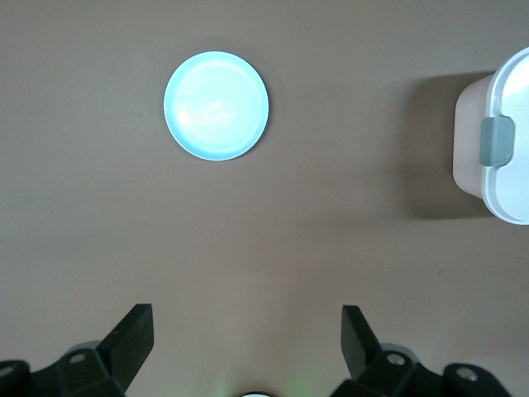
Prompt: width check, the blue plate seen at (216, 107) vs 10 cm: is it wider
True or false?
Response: True

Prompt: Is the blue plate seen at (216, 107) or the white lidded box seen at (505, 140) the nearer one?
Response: The white lidded box is in front.

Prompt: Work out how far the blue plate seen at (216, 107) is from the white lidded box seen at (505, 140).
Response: Roughly 44.2 cm in a straight line.

